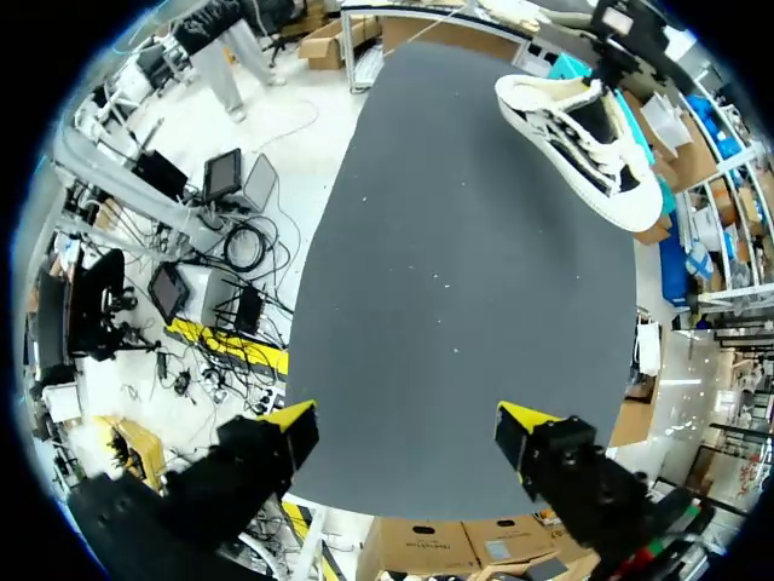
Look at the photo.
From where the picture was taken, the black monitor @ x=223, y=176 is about 76.4 cm away.
